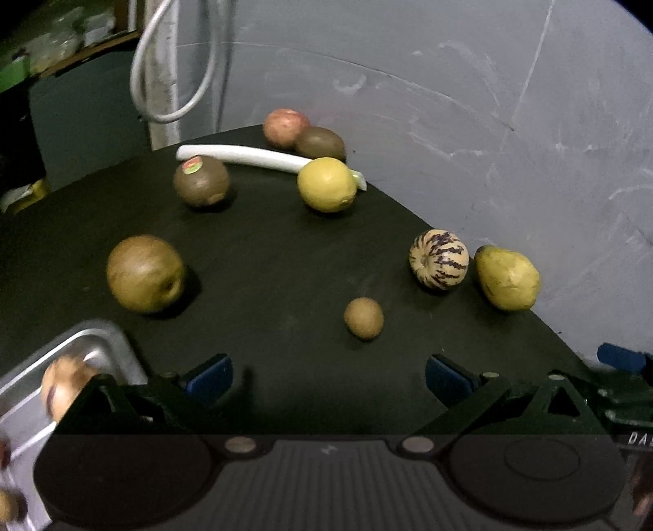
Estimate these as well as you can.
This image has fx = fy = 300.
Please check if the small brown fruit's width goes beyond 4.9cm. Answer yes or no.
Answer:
No
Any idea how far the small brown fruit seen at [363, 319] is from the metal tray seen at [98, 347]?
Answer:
19.3cm
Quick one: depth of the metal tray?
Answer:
16.6cm
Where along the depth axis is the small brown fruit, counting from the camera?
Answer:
20.6cm
